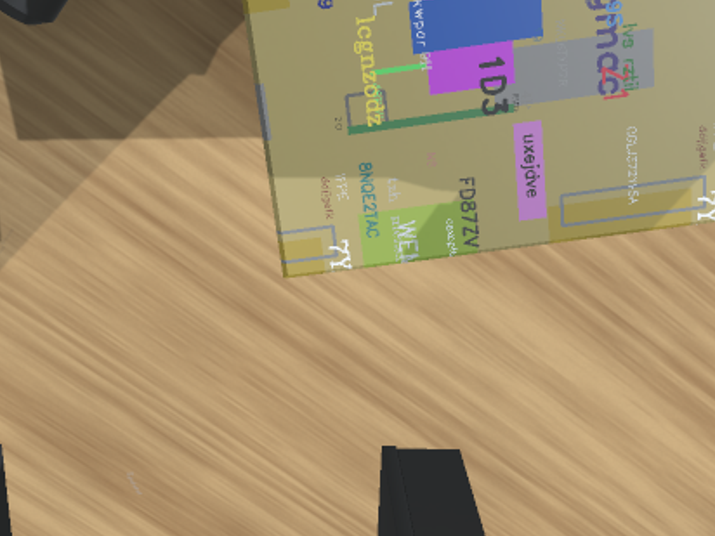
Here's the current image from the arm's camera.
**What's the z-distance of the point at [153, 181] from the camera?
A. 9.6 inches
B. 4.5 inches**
A. 9.6 inches

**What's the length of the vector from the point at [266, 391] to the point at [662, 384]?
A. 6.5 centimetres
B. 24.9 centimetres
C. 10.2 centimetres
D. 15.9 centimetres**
C. 10.2 centimetres

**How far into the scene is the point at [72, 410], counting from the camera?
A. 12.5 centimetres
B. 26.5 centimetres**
B. 26.5 centimetres

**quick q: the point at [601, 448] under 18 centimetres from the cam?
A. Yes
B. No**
B. No

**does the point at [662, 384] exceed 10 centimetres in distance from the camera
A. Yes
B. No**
A. Yes

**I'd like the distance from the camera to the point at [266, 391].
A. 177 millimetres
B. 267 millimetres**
B. 267 millimetres

